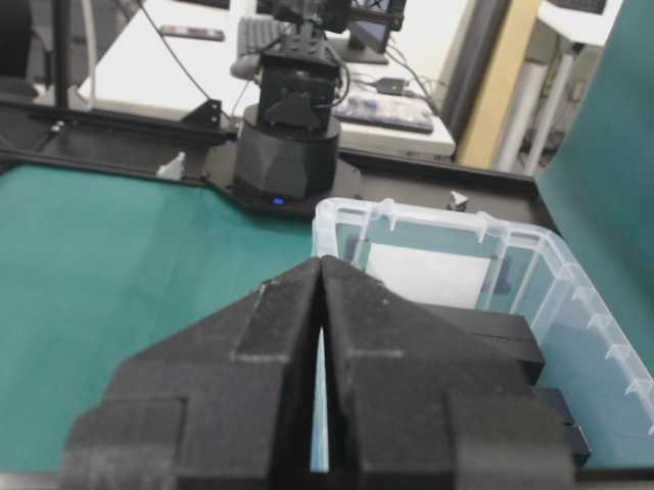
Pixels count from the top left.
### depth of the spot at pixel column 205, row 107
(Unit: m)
Depth: 0.813 m.

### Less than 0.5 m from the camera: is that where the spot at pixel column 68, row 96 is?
no

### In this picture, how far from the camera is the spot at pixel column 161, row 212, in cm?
Maybe 67.0 cm.

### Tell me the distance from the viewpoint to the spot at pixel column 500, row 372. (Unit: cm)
8.6 cm or so.

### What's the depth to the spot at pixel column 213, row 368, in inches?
3.5 in, roughly.

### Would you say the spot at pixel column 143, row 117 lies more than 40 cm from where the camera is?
yes

